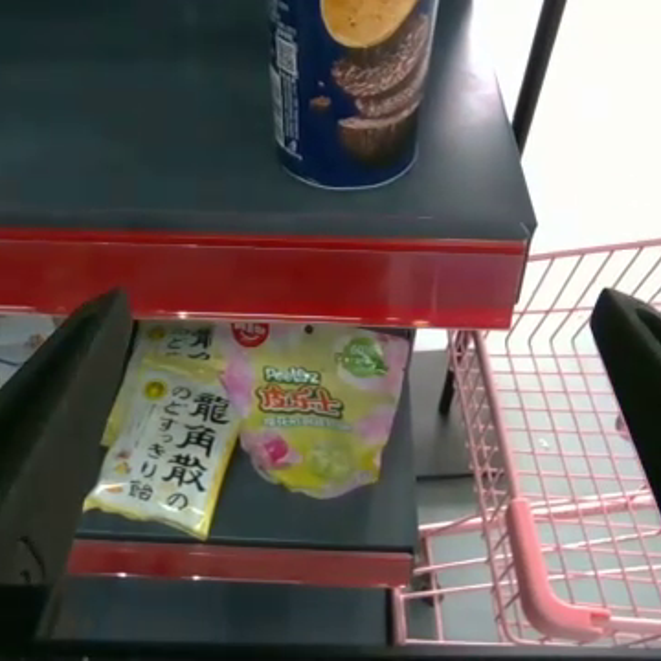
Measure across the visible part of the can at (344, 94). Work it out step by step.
Actual size ~ 5.9 cm
Opposite edges: (272, 94), (423, 94)
Apparent size = 423 - 272 = 151 px
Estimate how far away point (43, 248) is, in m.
0.26
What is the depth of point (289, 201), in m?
0.26
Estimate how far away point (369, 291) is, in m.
0.26
